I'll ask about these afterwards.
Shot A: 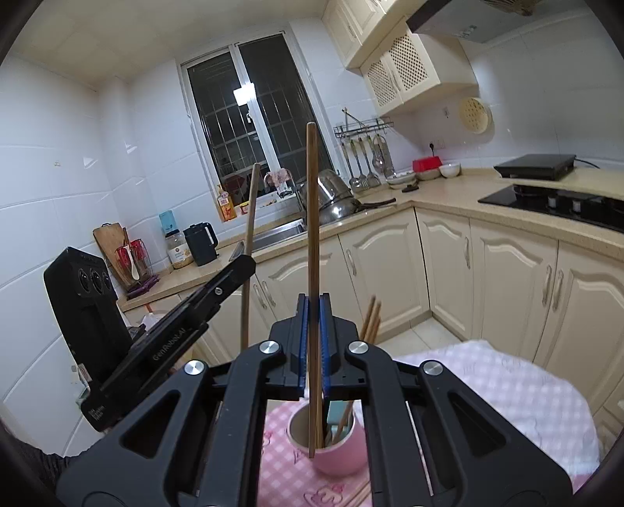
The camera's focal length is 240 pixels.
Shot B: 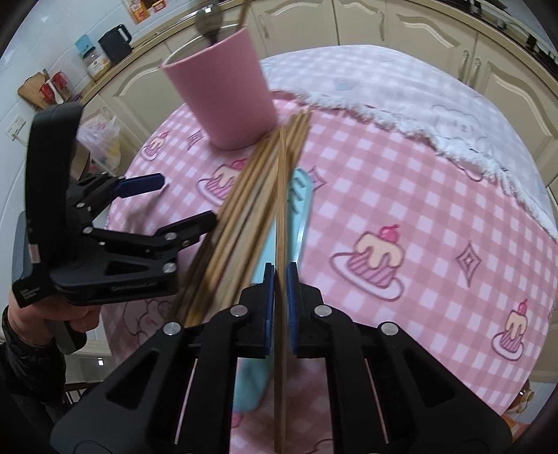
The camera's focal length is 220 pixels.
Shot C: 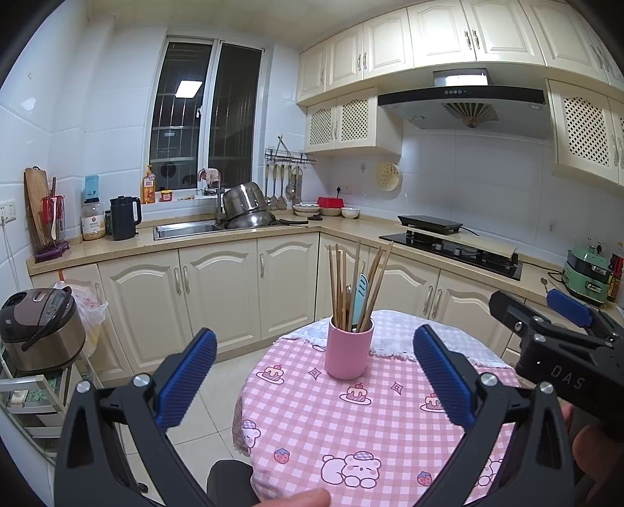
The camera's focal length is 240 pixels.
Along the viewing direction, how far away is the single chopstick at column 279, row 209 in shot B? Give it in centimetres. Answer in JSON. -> {"estimate_cm": 15.5}
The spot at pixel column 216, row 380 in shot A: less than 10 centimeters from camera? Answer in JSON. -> {"estimate": true}
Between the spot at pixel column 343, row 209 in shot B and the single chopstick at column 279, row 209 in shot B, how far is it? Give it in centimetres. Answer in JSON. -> {"estimate_cm": 4.7}
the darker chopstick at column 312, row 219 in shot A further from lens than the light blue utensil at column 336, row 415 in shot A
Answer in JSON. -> {"estimate": false}
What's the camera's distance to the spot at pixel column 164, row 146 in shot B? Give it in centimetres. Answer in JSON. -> {"estimate_cm": 24.9}
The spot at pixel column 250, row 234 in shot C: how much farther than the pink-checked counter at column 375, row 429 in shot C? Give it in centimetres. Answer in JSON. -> {"estimate_cm": 92.9}
